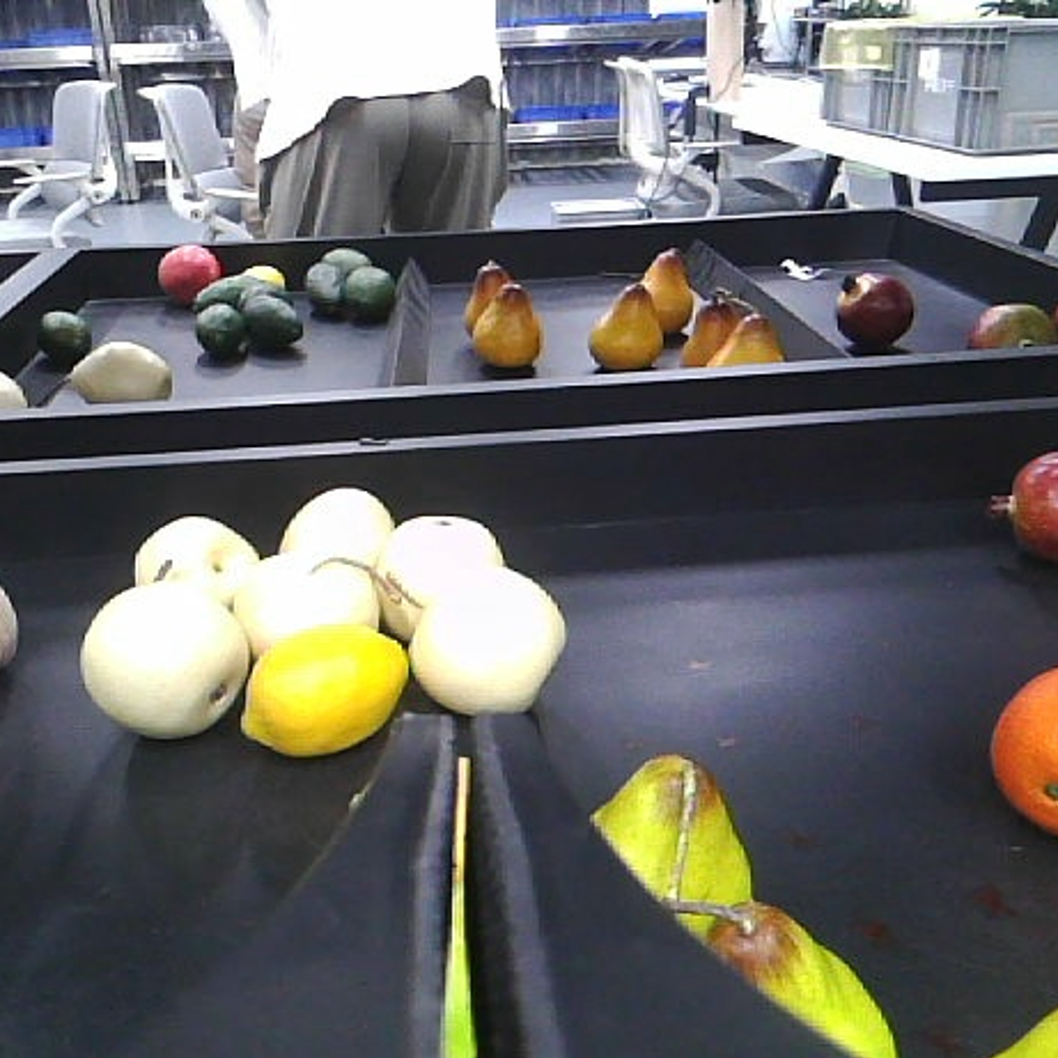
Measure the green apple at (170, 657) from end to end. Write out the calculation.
Actual size ~ 8.3 cm
Endpoints: (86, 682), (243, 637)
Size in the image = sqrt((243 - 86)**2 + (682 - 637)**2) = 163 px
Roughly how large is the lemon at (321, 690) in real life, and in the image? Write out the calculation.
Actual size ~ 8.1 cm
Endpoints: (246, 690), (402, 690)
Size in the image = 402 - 246 = 156 px
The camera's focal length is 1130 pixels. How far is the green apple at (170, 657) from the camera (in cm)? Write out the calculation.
Depth = focal length * actual size / size in the image = 1130 * 8.3 / 163 = 57.5 cm
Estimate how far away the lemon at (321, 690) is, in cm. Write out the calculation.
Depth = focal length * actual size / size in the image = 1130 * 8.1 / 156 = 58.7 cm
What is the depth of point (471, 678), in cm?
59.2
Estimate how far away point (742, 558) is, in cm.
79.8
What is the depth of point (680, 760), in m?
0.444
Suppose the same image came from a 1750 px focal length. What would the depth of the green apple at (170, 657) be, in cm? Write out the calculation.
Depth = focal length * actual size / size in the image = 1750 * 8.3 / 163 = 89.1 cm
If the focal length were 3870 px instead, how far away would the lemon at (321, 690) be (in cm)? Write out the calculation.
Depth = focal length * actual size / size in the image = 3870 * 8.1 / 156 = 200.9 cm
